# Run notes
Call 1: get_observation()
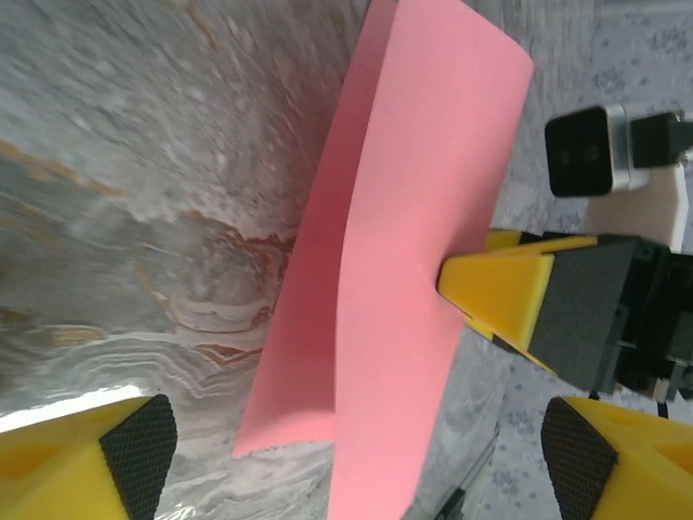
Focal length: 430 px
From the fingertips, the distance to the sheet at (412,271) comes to 3.3 inches.
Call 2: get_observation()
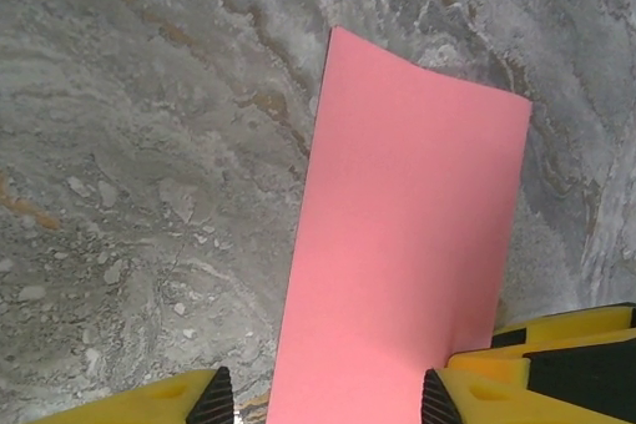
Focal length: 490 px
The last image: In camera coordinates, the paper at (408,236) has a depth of 6.4 inches.
